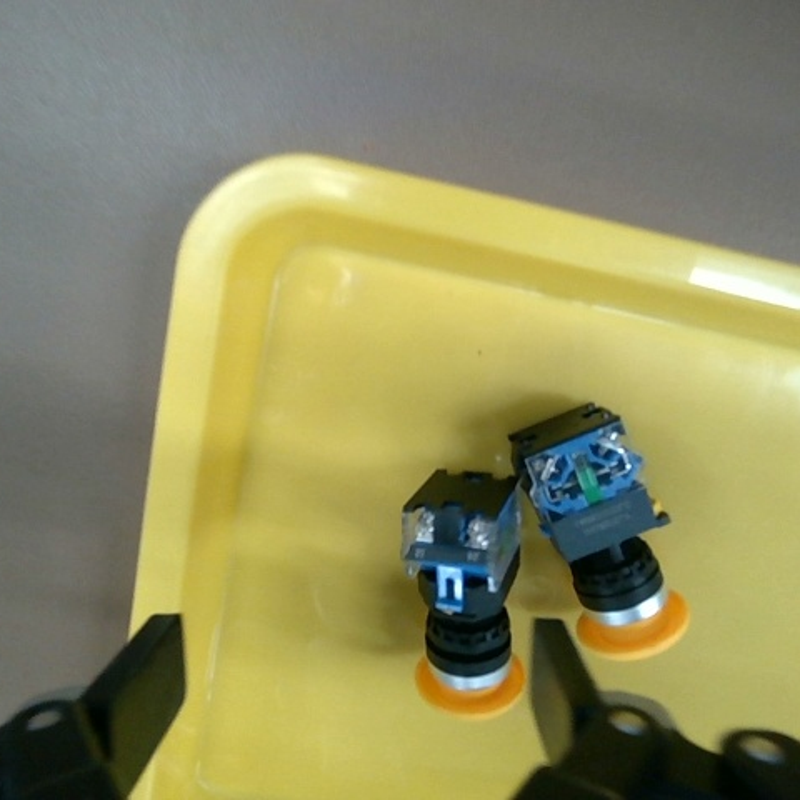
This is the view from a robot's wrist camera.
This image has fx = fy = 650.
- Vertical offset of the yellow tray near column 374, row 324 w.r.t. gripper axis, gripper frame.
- Up by 3.1 inches
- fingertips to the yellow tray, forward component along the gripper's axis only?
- 2.5 inches
